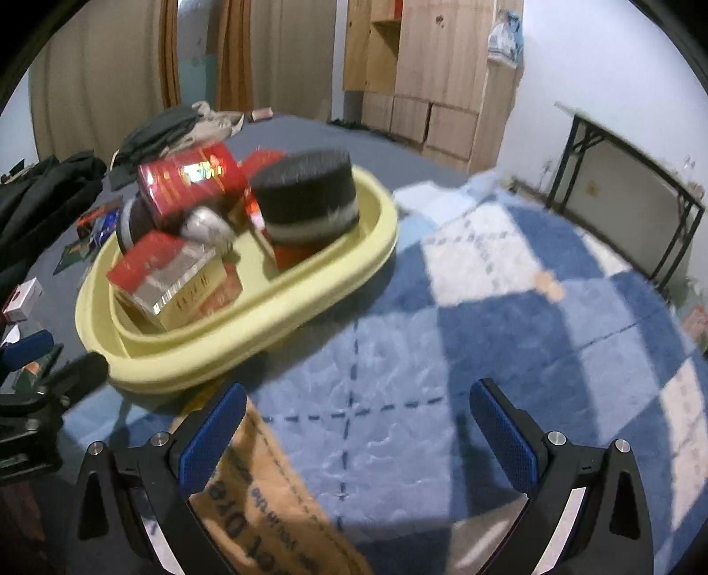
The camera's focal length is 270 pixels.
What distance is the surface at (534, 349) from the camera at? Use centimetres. About 15.9 cm
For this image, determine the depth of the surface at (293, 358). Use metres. About 0.165 m
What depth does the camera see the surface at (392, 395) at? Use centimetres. About 14.6 cm
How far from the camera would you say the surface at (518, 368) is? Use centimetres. About 15.1 cm
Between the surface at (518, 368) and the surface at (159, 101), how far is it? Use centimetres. About 212.4 cm
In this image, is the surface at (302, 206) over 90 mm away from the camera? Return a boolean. True
